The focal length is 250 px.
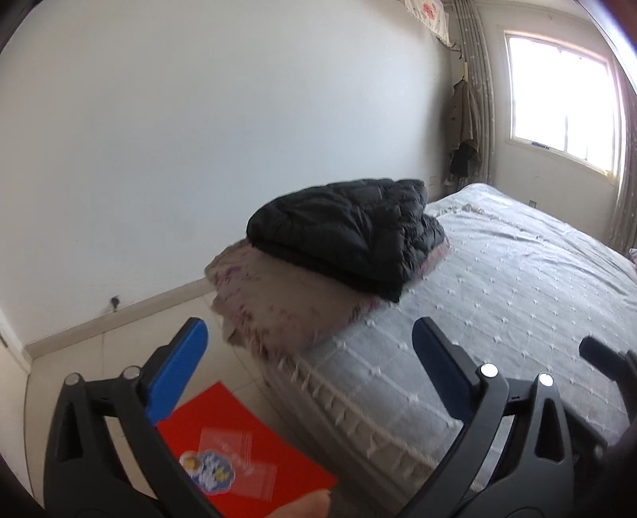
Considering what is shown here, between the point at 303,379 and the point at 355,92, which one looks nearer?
the point at 303,379

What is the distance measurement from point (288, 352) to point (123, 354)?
96.1 cm

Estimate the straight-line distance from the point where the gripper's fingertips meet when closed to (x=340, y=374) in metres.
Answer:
0.258

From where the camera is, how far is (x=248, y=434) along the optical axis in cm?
34.0

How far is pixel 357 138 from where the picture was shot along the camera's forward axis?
1.344 metres

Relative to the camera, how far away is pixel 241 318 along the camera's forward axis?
357 millimetres

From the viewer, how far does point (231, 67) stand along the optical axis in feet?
2.591

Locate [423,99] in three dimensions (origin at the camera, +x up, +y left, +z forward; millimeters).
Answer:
(1275, -949, 1559)

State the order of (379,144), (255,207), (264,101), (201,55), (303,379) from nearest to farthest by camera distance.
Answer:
(303,379) < (201,55) < (264,101) < (255,207) < (379,144)

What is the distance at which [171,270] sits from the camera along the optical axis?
3.338 ft

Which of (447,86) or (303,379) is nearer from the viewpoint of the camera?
(303,379)

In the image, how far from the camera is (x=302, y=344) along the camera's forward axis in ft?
1.073

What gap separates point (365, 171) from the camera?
1.484 meters

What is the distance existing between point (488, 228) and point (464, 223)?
0.106 m

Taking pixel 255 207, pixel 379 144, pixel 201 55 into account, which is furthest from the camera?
pixel 379 144

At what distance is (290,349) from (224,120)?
96.7cm

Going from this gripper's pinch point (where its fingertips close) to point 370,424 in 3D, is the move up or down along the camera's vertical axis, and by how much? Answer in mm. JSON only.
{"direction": "down", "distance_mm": 196}

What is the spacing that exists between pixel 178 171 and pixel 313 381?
93.1cm

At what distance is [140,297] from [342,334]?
1.036 m

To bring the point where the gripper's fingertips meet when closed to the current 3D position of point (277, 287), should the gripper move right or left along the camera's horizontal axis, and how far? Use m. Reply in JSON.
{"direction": "left", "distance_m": 0.050}

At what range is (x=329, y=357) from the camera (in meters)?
0.365

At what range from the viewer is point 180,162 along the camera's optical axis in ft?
2.824

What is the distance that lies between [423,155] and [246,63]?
1589 mm

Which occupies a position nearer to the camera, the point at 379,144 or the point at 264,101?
the point at 264,101

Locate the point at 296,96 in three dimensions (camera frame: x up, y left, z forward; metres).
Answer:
(0.770, 0.060, 1.023)

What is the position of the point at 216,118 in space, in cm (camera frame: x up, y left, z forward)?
(57.2, 38.8, 86.7)

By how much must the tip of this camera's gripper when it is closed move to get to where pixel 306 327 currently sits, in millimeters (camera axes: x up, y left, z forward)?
(-69, 3, 202)
